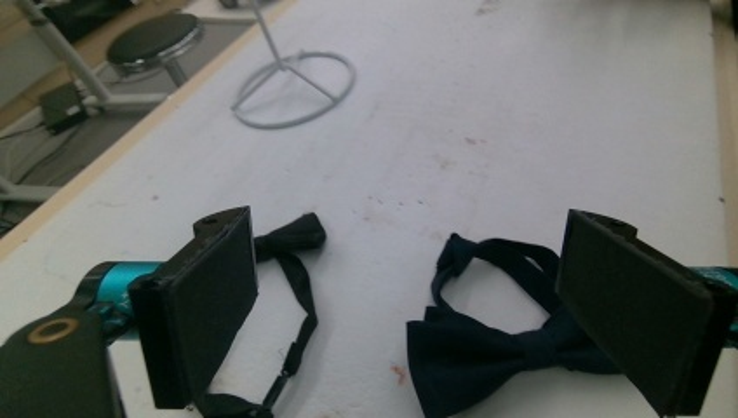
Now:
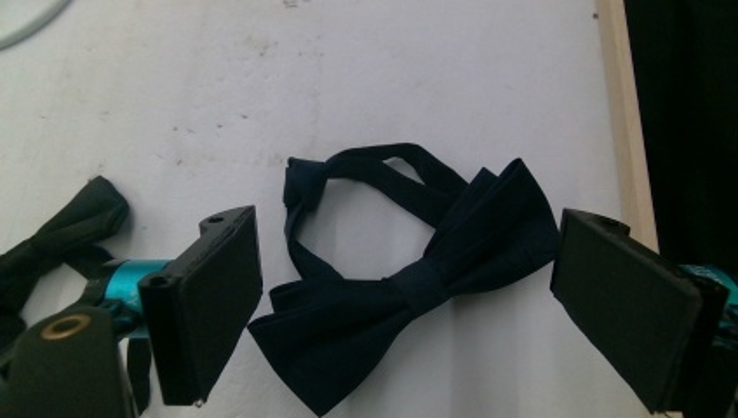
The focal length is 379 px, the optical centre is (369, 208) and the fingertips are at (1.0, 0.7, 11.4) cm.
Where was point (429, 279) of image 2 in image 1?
[544, 341]
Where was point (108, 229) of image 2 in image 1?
[313, 242]
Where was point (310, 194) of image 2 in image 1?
[462, 262]
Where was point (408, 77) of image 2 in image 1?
[549, 205]
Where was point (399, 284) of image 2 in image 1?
[519, 339]
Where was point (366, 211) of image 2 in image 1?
[497, 289]
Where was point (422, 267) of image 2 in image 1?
[539, 332]
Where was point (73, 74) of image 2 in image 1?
[314, 150]
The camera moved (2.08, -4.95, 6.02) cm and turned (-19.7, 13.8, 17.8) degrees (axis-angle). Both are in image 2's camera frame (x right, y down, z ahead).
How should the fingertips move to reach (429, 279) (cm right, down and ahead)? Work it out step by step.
Match in image 1: (544, 341)
Lens distortion: small
Corrected for the turn = (544, 341) rotated by (19.7, -13.8, -17.8) degrees = (448, 163)
Shift in y = 163 − 279 = -116 px
Pixels from centre = 163 − 208 = -45 px
Depth = (focal length × move down − pixels from centre × move ahead) / shift = (379 × (-4.95) − (-45) × 6.02) / (-116) = (-1876.05 − (-270.9)) / (-116) = -1605.15 / (-116) = 13.8 cm
Right of the camera = (x − centre x) × depth / focal length = (429 − 369) × 13.8 / 379 = 2.2 cm
Down from the camera = (y − centre y) × depth / focal length = (279 − 208) × 13.8 / 379 = 2.6 cm
Offset = (right, down, depth) − fingertips = (2.2, 2.6, 13.8) − (1.0, 0.7, 11.4) = (1.2, 1.9, 2.4) cm
Would closing now pinch that exact spot? no
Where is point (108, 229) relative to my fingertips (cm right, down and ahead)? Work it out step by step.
Match in image 1: (313, 242)
Lens distortion: small
Corrected for the turn = (313, 242) rotated by (19.7, -13.8, -17.8) degrees = (206, 141)
Shift in x = 206 − 108 = 98 px
Pixels from centre = 206 − 369 = -163 px
Depth = (focal length × move right − pixels from centre × move ahead) / shift = (379 × 2.08 − (-163) × 6.02) / 98 = (788.32 − (-981.26)) / 98 = 1769.58 / 98 = 18.1 cm
Right of the camera = (x − centre x) × depth / focal length = (108 − 369) × 18.1 / 379 = -12.5 cm
Down from the camera = (y − centre y) × depth / focal length = (229 − 208) × 18.1 / 379 = 1.0 cm
Offset = (right, down, depth) − fingertips = (-12.5, 1.0, 18.1) − (1.0, 0.7, 11.4) = (-13.5, 0.3, 6.7) cm
Would closing now pinch that exact spot? no
